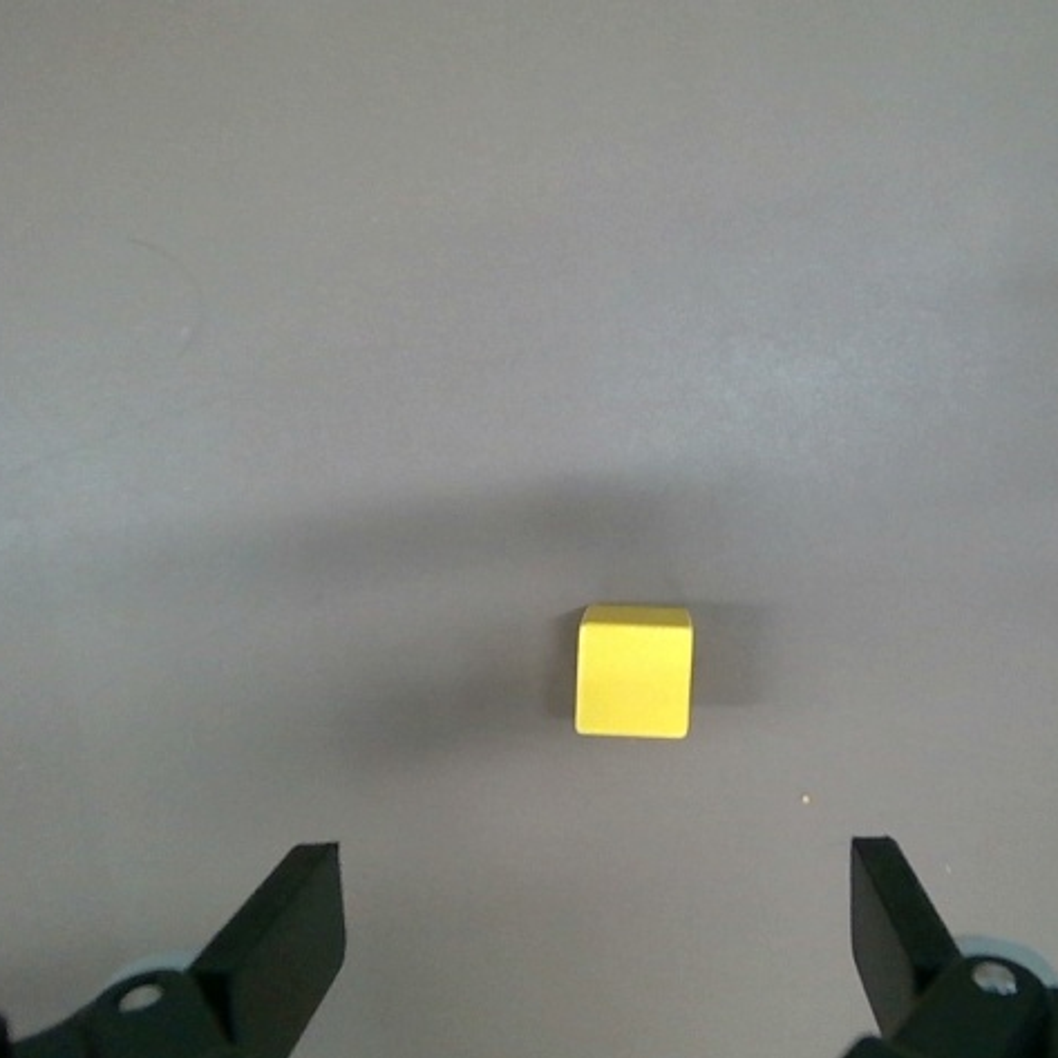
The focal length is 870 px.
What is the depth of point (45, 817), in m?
0.429
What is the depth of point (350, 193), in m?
0.397
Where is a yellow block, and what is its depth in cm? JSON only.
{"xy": [636, 649], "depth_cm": 37.5}
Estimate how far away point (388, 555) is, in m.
0.415
